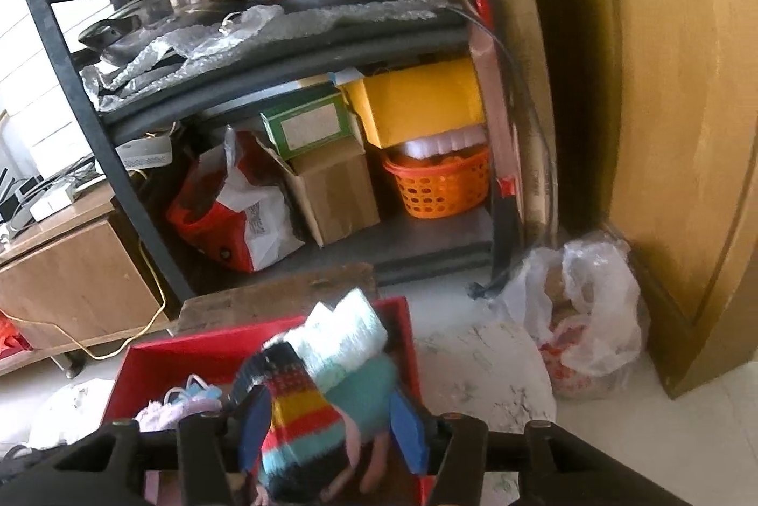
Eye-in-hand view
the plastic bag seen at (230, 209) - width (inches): 7.7
